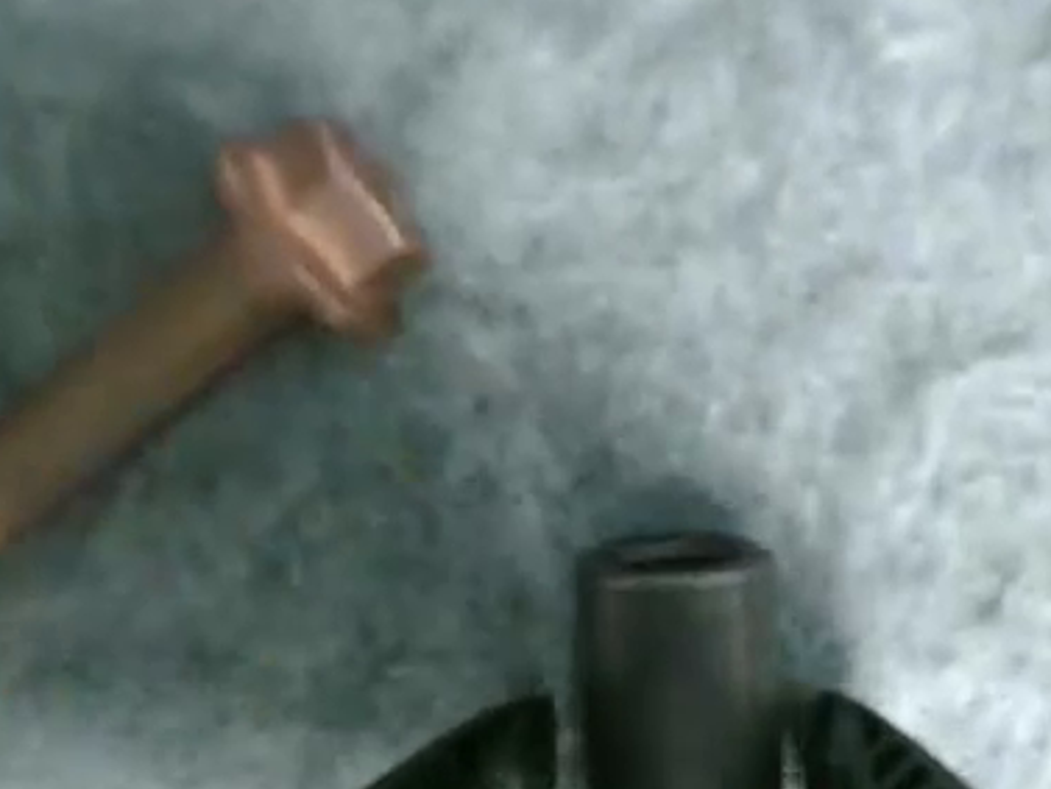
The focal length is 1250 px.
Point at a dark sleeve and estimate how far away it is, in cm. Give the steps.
Location: (678, 656)
Edge pixels: (581, 754), (792, 729)
Apparent size = sqrt((792 - 581)^2 + (754 - 729)^2) = 212 px
True size ≈ 1.8 cm
Depth = focal length * true size / apparent size = 1250 * 1.8 / 212 = 10.6 cm
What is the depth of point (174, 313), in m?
0.102
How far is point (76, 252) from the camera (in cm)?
10.9
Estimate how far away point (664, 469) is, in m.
0.112
